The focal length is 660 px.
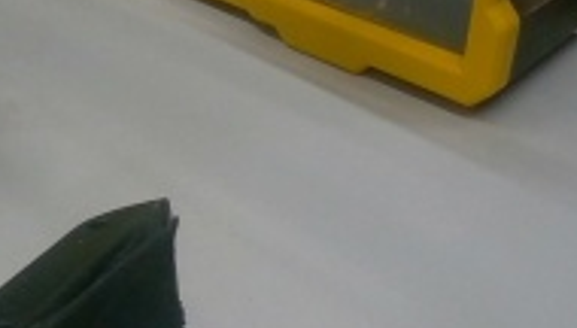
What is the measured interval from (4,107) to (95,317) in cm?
26.7

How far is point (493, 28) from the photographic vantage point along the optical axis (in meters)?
0.278

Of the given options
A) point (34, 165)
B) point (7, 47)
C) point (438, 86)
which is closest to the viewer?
point (34, 165)

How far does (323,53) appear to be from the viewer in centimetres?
35.4

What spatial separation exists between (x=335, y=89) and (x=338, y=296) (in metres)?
0.141

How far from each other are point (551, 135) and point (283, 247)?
14.5 centimetres

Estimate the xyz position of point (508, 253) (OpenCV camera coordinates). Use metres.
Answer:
(0.082, 0.033, 0.234)

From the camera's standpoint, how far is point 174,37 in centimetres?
38.0

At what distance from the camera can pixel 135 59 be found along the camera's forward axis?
0.359 metres

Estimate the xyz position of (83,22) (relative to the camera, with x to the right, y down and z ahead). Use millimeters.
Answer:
(-112, -78, 394)

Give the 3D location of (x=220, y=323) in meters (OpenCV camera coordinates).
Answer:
(-0.021, 0.051, 0.211)

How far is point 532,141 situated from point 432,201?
0.072 metres

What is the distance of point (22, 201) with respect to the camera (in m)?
0.263

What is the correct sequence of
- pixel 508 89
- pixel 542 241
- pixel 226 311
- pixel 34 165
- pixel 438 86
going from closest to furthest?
pixel 226 311, pixel 542 241, pixel 34 165, pixel 438 86, pixel 508 89

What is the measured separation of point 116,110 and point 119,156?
3.8 cm

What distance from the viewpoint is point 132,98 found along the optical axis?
0.326 metres

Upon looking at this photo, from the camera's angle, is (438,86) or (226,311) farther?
(438,86)

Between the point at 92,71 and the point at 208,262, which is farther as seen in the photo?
the point at 92,71

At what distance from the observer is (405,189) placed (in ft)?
0.876

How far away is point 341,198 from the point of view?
10.34 inches

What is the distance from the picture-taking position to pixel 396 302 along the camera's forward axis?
21.6 centimetres

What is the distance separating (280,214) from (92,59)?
15.8cm

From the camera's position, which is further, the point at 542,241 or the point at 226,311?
the point at 542,241
